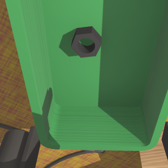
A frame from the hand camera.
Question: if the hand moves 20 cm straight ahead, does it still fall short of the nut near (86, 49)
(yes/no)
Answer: No

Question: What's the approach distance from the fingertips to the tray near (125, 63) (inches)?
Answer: Roughly 3 in

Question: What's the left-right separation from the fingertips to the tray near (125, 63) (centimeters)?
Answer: Right: 2 cm

